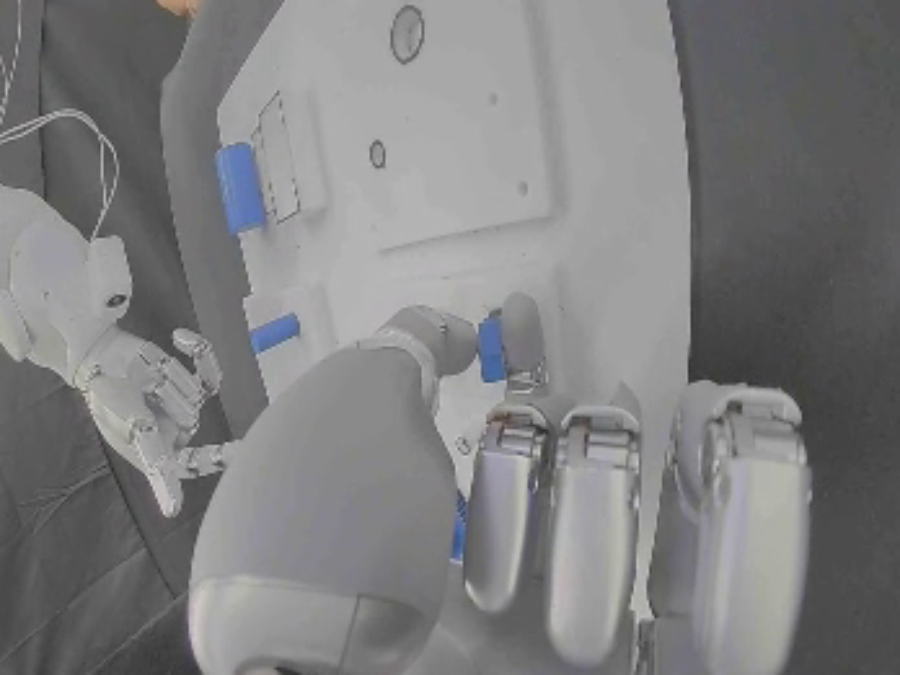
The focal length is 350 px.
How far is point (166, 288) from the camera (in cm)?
93.5
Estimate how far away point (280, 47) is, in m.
0.20
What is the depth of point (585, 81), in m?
0.11
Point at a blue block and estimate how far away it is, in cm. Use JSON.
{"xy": [236, 166], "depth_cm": 24.4}
